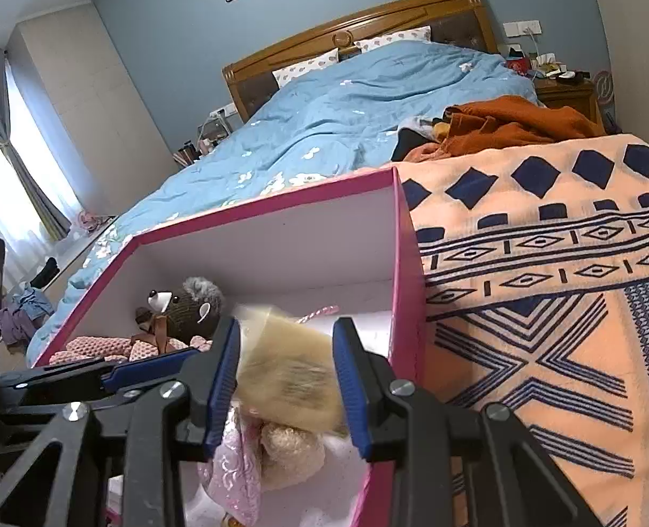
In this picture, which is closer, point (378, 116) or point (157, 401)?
point (157, 401)

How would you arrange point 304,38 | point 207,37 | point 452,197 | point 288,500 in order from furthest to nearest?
point 207,37 → point 304,38 → point 452,197 → point 288,500

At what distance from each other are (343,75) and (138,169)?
6.143 feet

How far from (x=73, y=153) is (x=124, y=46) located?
3.548 feet

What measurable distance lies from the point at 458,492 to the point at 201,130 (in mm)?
2608

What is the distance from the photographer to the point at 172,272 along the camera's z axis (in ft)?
1.12

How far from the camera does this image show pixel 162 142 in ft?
8.38

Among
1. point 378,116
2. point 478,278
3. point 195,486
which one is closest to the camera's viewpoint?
point 195,486

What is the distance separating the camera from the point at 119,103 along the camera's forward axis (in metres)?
2.11

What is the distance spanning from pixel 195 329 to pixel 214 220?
101 mm

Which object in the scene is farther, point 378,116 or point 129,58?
point 129,58

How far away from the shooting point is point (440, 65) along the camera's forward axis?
1252 mm

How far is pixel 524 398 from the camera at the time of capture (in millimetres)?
165

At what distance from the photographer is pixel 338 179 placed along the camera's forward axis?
0.23 metres

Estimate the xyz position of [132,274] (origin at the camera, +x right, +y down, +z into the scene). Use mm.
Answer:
(-207, 14, 316)

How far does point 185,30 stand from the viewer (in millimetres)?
1822

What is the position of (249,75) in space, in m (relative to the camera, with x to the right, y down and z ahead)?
(-0.480, -1.262, 1.913)

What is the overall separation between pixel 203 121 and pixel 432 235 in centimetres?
255.2

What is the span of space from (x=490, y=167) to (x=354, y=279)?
0.729 feet

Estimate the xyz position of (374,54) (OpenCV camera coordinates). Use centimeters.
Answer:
(28.7, -106.3, 143.6)

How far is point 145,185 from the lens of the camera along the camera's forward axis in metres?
2.41

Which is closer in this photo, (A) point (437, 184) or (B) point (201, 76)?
(A) point (437, 184)

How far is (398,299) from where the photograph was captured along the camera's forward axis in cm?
13.6
